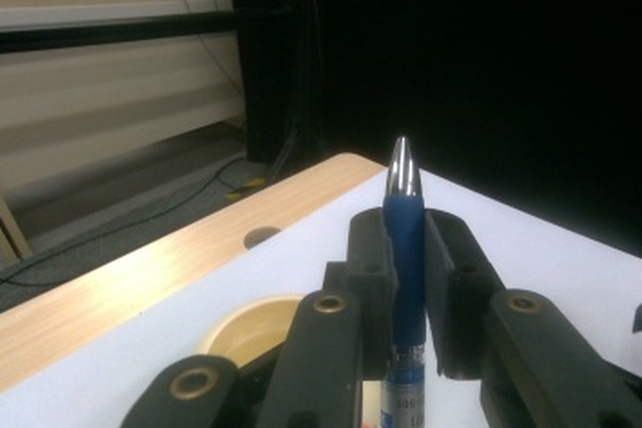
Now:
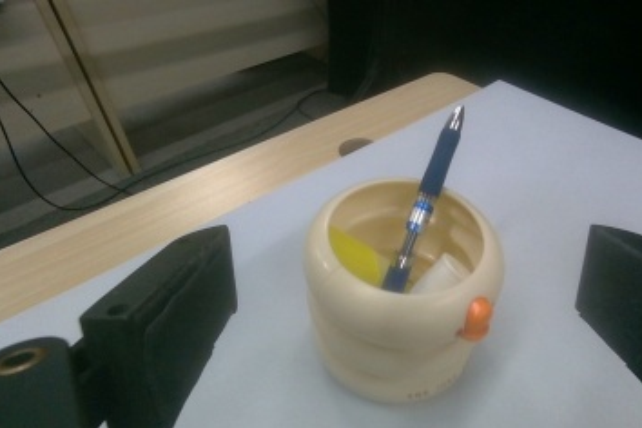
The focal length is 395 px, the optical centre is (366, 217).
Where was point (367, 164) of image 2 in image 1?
[273, 256]
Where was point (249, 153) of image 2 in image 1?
[148, 250]
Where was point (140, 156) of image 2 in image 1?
[32, 238]
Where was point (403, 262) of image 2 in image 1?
hidden
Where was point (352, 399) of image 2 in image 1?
out of view
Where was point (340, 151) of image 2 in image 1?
[245, 243]
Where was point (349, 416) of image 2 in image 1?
out of view
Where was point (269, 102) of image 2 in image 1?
[186, 172]
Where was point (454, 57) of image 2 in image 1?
[366, 128]
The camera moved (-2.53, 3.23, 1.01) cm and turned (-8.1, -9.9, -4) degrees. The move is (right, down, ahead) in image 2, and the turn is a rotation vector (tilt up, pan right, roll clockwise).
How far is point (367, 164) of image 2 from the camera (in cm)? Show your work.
Same point in image 1: (273, 256)
Lens distortion: small
Without the rotation = (273, 256) rotated by (8.1, 9.9, 4) degrees = (343, 196)
Shift in y = 196 − 164 = 32 px
Pixels from centre = 196 − 217 = -21 px
Depth = (focal length × move down − pixels from centre × move ahead) / shift = (395 × 3.23 − (-21) × 1.01) / 32 = (1275.85 − (-21.21)) / 32 = 1297.06 / 32 = 40.5 cm
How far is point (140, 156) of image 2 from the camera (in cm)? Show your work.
Same point in image 1: (32, 238)
Lens distortion: small
Without the rotation = (32, 238) rotated by (8.1, 9.9, 4) degrees = (135, 164)
Shift in y = 164 − 156 = 8 px, too small to triangulate
Depth ≈ 151.1 cm
